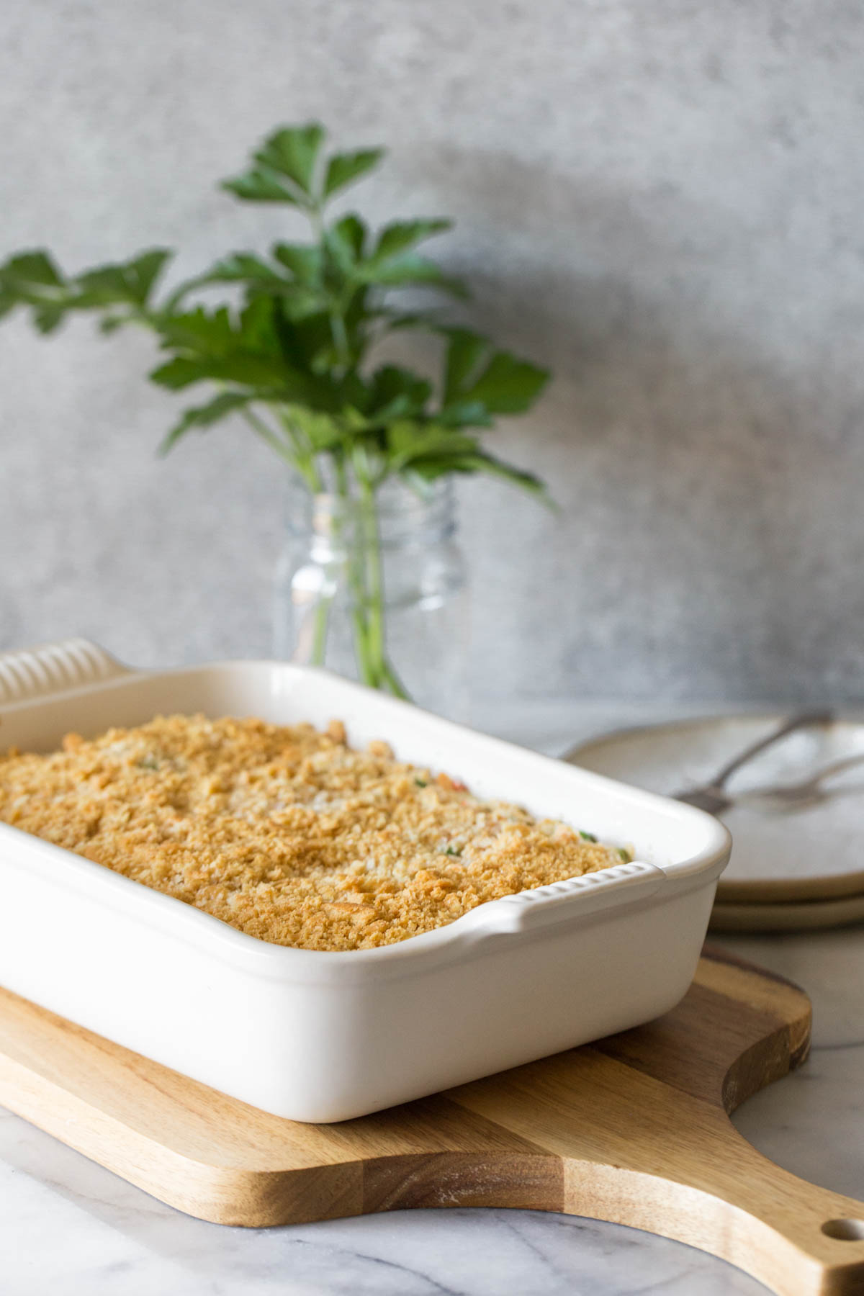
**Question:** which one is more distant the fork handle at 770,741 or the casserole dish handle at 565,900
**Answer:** The fork handle.

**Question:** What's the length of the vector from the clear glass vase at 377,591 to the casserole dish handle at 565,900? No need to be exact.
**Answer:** About 41 cm.

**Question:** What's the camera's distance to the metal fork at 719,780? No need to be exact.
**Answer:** About 114 cm.

